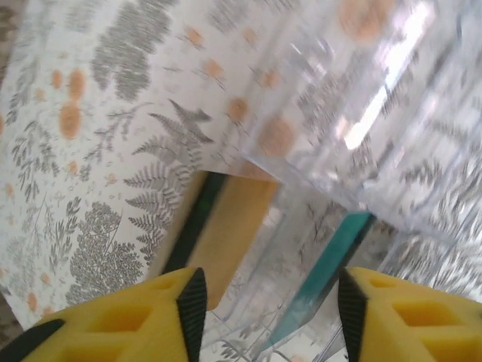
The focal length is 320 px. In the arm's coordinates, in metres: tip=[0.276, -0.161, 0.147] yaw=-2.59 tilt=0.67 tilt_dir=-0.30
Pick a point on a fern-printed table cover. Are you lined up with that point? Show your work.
Fern-printed table cover: pixel (130, 74)
Where the gripper would land if it went straight down: (363, 222)
Offset right in the picture ≈ -0.216 m
Offset up in the picture ≈ 0.132 m
Picture right, in the arm's axes = (cos(yaw), sin(yaw)) = (cos(-2.59), sin(-2.59)) = (-0.852, -0.524)
Picture up, in the arm's axes = (-sin(yaw), cos(yaw)) = (0.524, -0.852)
Move = offset right * picture right + offset up * picture up = -0.216 * (-0.852, -0.524) + 0.132 * (0.524, -0.852) = (0.253, 0.001) m
Goal = tip + move = (0.276, -0.161) + (0.253, 0.001) = (0.529, -0.160) m
Length of the move = sqrt(0.253^2 + 0.001^2) = 0.253 m
Lined up (within 0.02 m)? 0.253 >= 0.02, so no
